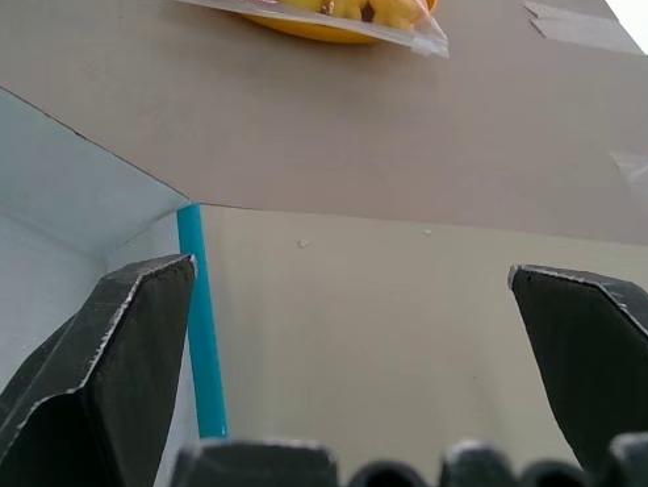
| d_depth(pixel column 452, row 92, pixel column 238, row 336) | 16.2 cm. |
